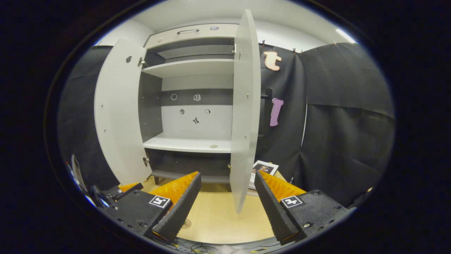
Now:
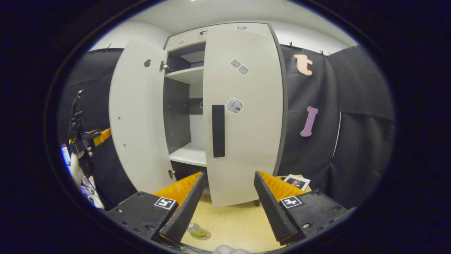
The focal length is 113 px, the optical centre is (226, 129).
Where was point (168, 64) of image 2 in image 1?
[145, 60]
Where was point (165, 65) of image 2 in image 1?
[143, 61]
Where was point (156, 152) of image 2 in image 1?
[132, 140]
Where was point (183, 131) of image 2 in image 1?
[155, 120]
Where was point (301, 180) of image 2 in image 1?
[269, 166]
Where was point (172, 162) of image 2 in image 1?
[146, 150]
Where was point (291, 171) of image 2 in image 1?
[261, 159]
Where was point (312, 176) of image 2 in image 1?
[284, 165]
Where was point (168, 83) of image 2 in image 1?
[144, 77]
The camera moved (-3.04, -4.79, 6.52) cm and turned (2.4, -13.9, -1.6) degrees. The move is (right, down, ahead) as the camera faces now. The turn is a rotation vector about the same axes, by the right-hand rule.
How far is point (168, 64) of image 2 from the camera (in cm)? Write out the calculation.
In image 1: (145, 60)
Lens distortion: too large to triangulate
Depth ≈ 40.3 cm
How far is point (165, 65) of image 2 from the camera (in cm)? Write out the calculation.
In image 1: (143, 61)
Lens distortion: too large to triangulate
Depth ≈ 37.7 cm
